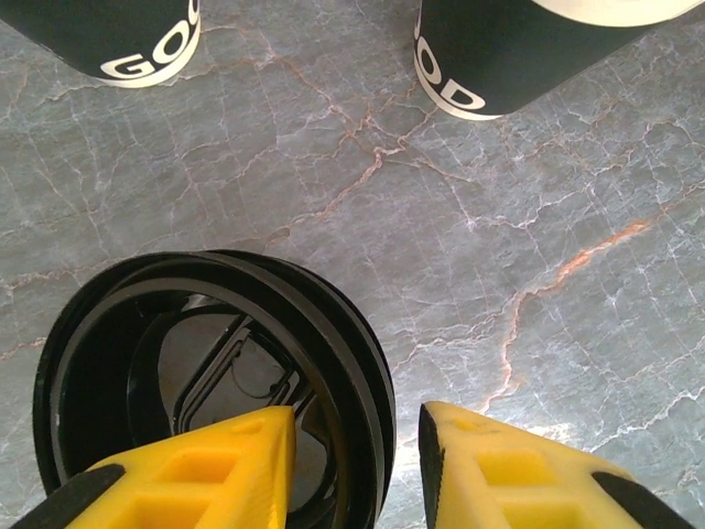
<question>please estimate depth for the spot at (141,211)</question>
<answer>189 mm</answer>
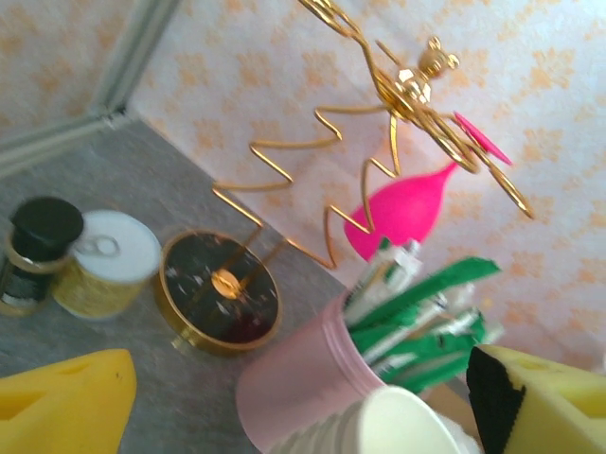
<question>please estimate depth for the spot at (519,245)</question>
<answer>559 mm</answer>
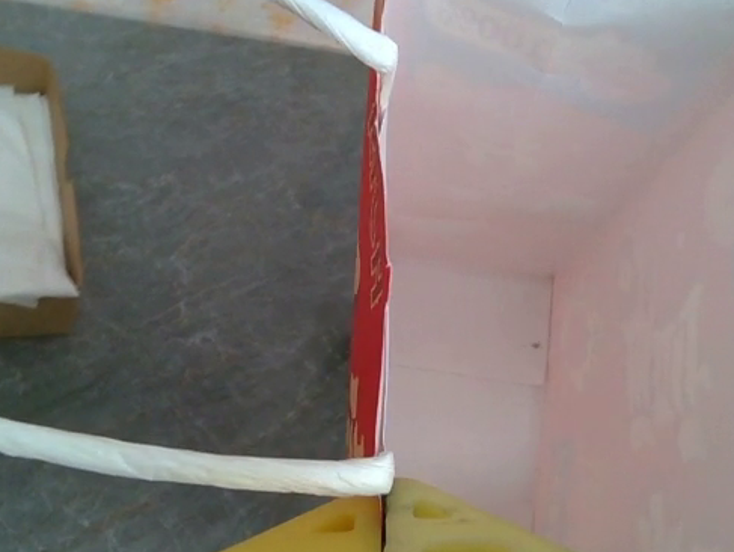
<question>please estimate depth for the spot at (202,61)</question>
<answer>644 mm</answer>
